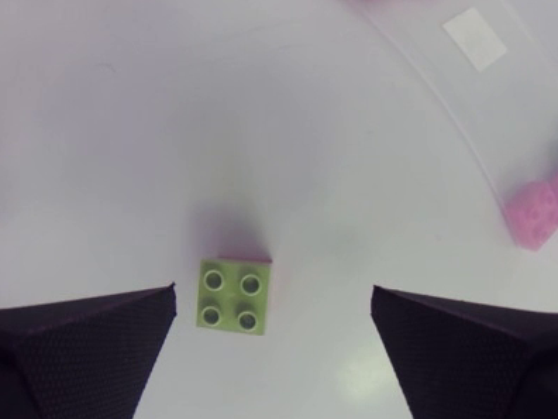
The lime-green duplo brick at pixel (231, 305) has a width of 3.1 centimeters.
